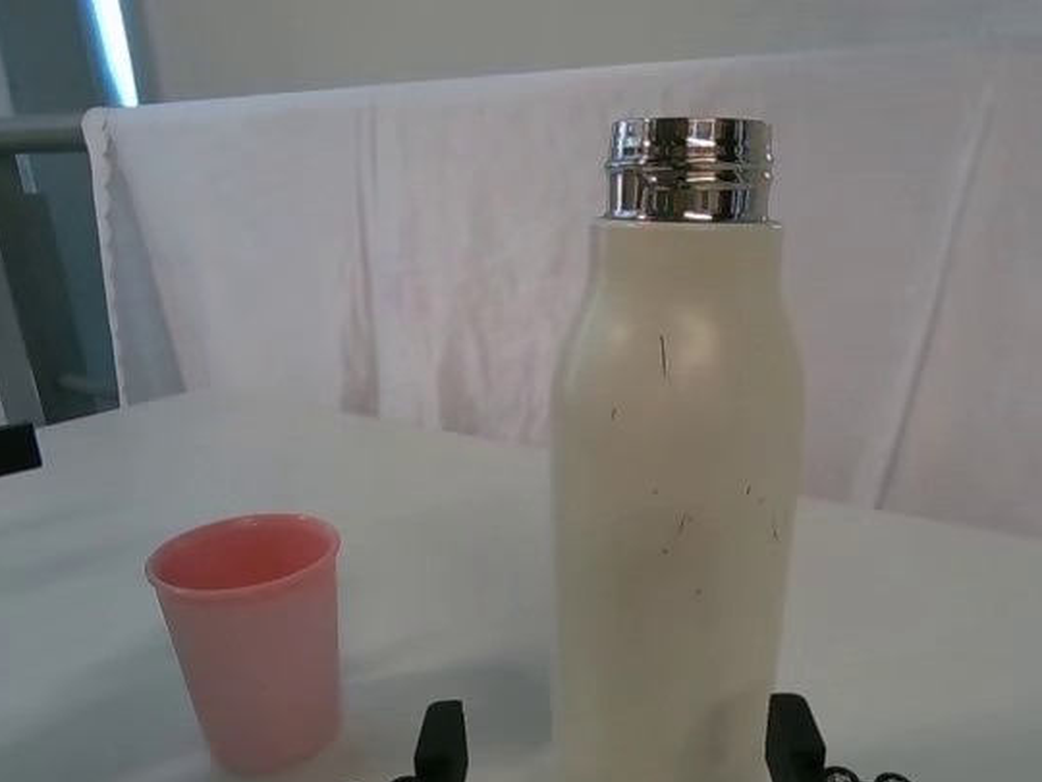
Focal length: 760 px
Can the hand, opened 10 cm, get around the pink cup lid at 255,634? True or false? true
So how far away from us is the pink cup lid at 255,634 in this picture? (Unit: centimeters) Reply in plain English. From the lens, the pink cup lid at 255,634 is about 26.4 cm away.
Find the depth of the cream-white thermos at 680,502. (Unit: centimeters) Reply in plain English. The cream-white thermos at 680,502 sits 17.7 cm from the camera.
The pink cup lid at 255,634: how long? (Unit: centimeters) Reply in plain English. The longest visible dimension of the pink cup lid at 255,634 is 10.0 cm.
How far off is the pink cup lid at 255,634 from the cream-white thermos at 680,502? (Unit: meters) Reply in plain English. From the cream-white thermos at 680,502 to the pink cup lid at 255,634 it is 0.170 m.
